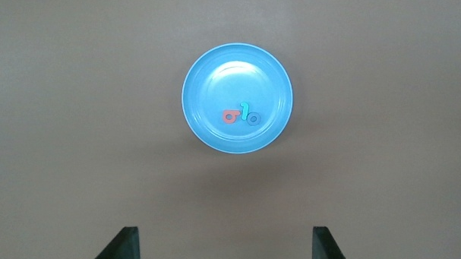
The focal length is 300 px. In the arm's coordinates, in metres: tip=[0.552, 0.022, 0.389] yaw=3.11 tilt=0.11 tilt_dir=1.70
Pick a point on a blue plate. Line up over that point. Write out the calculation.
Blue plate: pixel (237, 90)
Going straight down, the gripper lands at: (236, 114)
Error right in the picture ≈ 0.004 m
Error up in the picture ≈ 0.045 m
Picture right, in the arm's axes = (cos(yaw), sin(yaw)) = (cos(3.11), sin(3.11)) = (-1.000, 0.032)
Picture up, in the arm's axes = (-sin(yaw), cos(yaw)) = (-0.032, -1.000)
Move = error right × picture right + error up × picture up = 0.004 × (-1.000, 0.032) + 0.045 × (-0.032, -1.000) = (-0.005, -0.045) m
Target = tip + move = (0.552, 0.022) + (-0.005, -0.045) = (0.547, -0.023) m
Length of the move = √((-0.005)² + (-0.045)²) = 0.045 m
Lined up already (within 0.02 m)? 0.045 ≥ 0.02, so no
